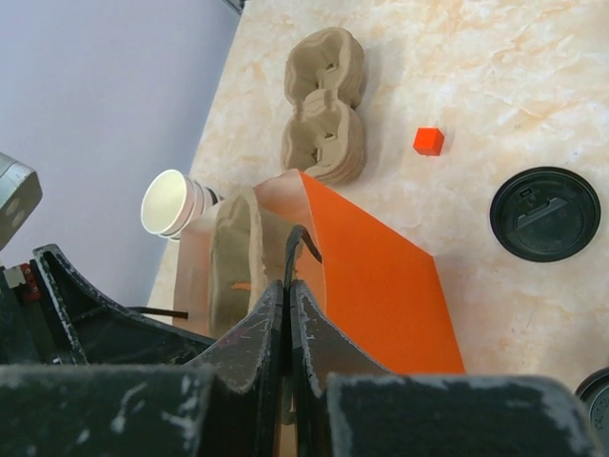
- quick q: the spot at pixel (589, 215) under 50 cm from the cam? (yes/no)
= Yes.
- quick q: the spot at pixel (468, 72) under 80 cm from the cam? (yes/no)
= Yes.
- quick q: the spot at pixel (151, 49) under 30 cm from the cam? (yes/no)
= No.
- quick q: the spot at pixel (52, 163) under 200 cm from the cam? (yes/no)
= Yes.
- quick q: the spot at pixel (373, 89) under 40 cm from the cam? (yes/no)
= No.
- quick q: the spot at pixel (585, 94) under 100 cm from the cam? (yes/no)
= Yes.
